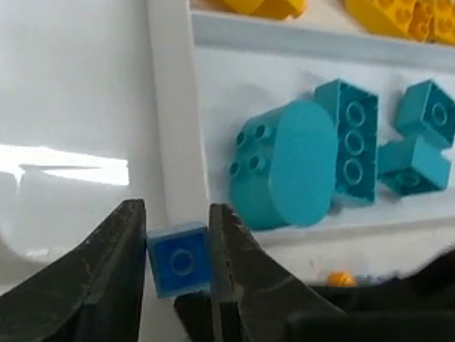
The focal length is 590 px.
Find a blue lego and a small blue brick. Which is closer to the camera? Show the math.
Blue lego: at (430, 114), depth: about 35.2 cm
Small blue brick: at (178, 248), depth: about 13.6 cm
Comparison: 13.6 < 35.2
Closer: small blue brick
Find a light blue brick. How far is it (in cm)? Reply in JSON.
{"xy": [412, 166], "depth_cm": 31.9}
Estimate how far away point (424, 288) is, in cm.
20.0
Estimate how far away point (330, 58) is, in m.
0.345
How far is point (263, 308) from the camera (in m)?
0.081
